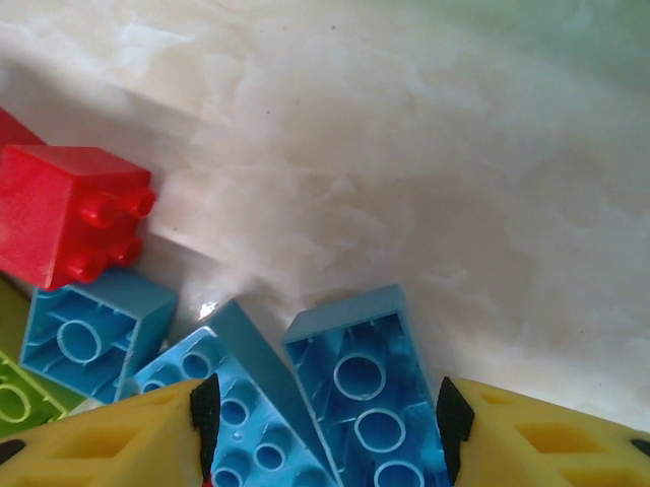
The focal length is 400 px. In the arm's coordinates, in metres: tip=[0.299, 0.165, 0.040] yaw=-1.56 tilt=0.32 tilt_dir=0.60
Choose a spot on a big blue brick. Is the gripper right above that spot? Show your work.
Big blue brick: pixel (269, 445)
Going straight down, the gripper lands at: (335, 373)
Offset right in the picture ≈ -0.017 m
Offset up in the picture ≈ -0.021 m
Picture right, in the arm's axes = (cos(yaw), sin(yaw)) = (cos(-1.56), sin(-1.56)) = (0.011, -1.000)
Picture up, in the arm's axes = (-sin(yaw), cos(yaw)) = (1.000, 0.011)
Move = offset right × picture right + offset up × picture up = -0.017 × (0.011, -1.000) + (-0.021) × (1.000, 0.011) = (-0.021, 0.017) m
Target = tip + move = (0.299, 0.165) + (-0.021, 0.017) = (0.278, 0.182) m
Length of the move = √((-0.021)² + 0.017²) = 0.027 m
Lined up (within 0.02 m)? 0.027 ≥ 0.02, so no
